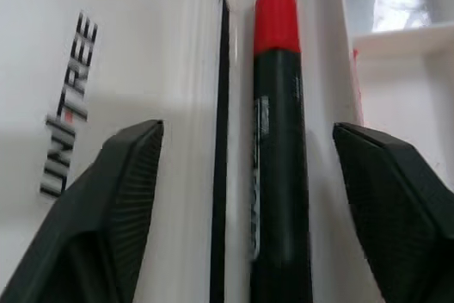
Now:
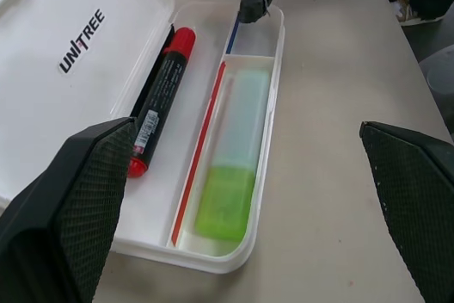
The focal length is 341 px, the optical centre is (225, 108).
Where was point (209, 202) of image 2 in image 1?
out of view
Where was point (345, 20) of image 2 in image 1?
out of view
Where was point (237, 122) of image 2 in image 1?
hidden
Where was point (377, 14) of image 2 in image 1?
out of view
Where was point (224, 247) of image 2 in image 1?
out of view
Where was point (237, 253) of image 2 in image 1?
out of view
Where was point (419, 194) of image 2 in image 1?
on the gripper
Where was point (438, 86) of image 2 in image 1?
out of view
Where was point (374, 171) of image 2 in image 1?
on the gripper
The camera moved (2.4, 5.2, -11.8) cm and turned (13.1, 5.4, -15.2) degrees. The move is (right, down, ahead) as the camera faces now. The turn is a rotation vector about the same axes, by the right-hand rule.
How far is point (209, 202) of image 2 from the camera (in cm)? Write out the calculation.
Same point in image 1: out of view, so can't triangulate
Estimated depth ≈ 18.0 cm
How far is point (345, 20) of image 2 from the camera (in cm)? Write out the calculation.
Same point in image 1: out of view, so can't triangulate
Estimated depth ≈ 27.5 cm
